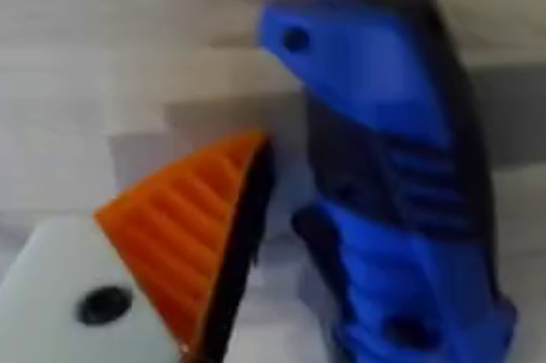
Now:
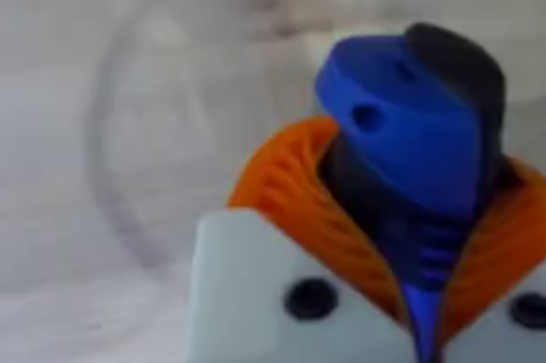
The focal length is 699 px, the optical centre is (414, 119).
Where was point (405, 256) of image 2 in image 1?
moved
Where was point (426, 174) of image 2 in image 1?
moved
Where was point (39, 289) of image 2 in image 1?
out of view
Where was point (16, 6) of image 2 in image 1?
out of view
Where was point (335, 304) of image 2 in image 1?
on the gripper
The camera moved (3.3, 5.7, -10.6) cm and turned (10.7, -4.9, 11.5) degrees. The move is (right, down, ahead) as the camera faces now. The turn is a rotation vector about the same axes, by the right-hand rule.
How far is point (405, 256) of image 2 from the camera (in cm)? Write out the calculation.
Same point in image 1: it moved, so can't triangulate
Depth by eye ≈ 18.3 cm
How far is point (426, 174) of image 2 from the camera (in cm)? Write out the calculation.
Same point in image 1: it moved, so can't triangulate
Depth by eye ≈ 18.2 cm
